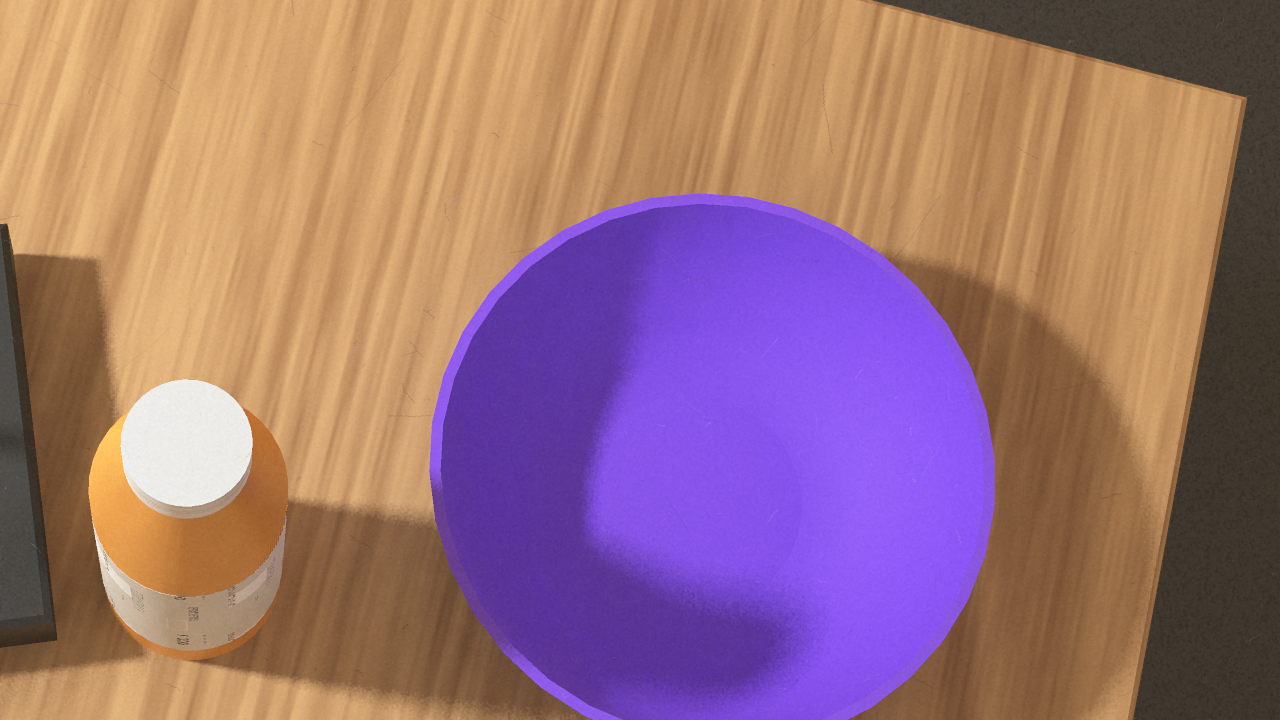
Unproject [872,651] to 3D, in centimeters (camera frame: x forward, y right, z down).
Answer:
(88.8, 6.3, 7.9)

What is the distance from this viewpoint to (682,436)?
92.2 cm

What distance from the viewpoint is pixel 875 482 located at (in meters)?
0.917

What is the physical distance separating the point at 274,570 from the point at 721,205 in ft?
0.522

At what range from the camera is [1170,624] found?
1884 mm

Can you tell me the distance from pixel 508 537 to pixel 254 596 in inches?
3.31

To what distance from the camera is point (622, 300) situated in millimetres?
915

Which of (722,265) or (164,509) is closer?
(164,509)

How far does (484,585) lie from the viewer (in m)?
0.874

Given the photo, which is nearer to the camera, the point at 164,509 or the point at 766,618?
the point at 164,509

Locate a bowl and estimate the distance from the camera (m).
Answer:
(712, 466), 0.921 m

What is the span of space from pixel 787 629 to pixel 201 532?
198mm

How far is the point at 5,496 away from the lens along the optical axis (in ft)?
2.850

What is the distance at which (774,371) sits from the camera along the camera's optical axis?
0.927 meters

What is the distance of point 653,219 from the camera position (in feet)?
2.944

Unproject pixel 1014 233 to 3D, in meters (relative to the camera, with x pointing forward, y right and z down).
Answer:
(0.954, 0.108, -0.037)

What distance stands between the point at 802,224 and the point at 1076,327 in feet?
0.329
